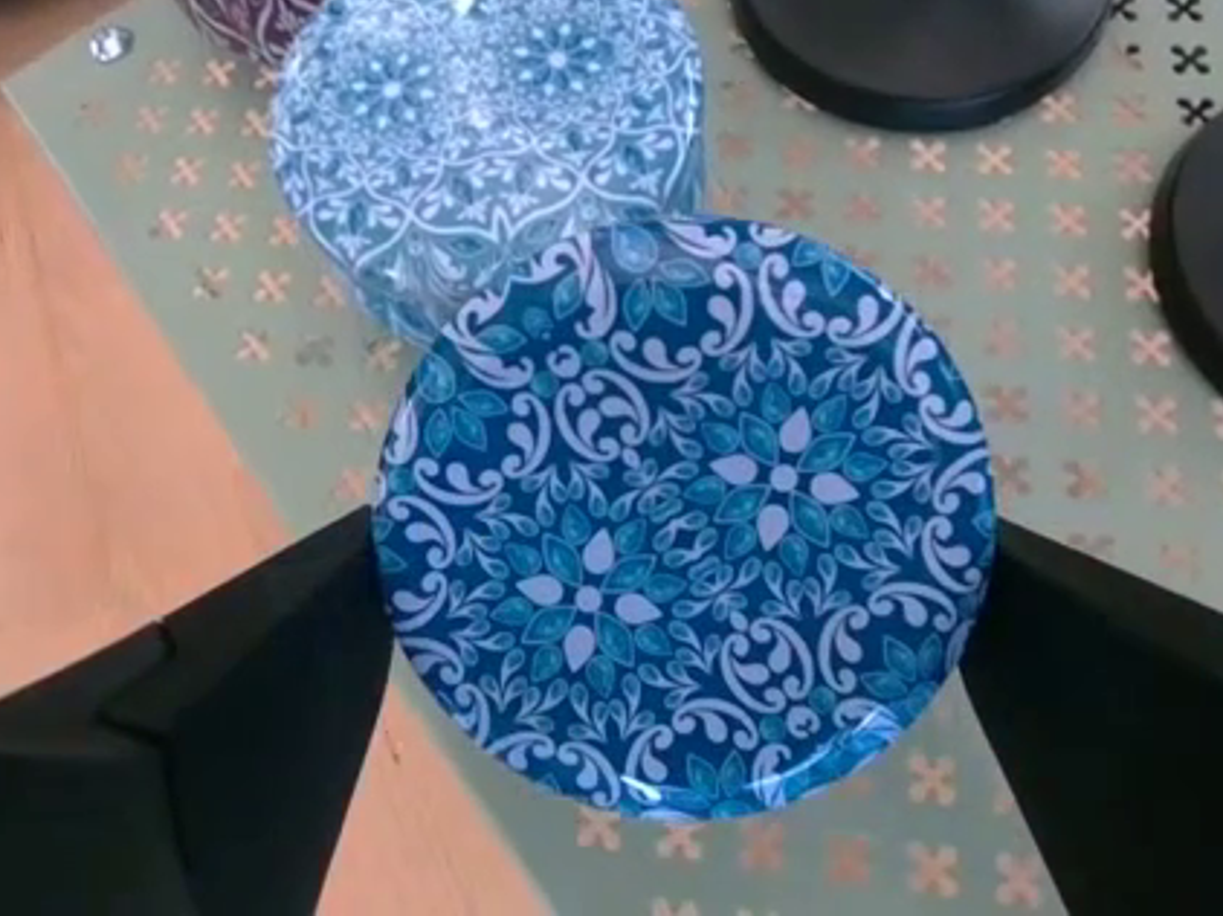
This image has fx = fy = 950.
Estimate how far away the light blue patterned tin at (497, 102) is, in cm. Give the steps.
Real span ≈ 6.3 cm
Edges: (289, 205), (682, 12)
Span in the image = √((682 - 289)² + (205 - 12)²) = 438 px
Distance from the camera = focal length × real span / span in the image = 950 × 6.3 / 438 = 13.7 cm
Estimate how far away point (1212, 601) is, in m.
0.130
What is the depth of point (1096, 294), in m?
0.148
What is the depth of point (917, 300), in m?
0.152
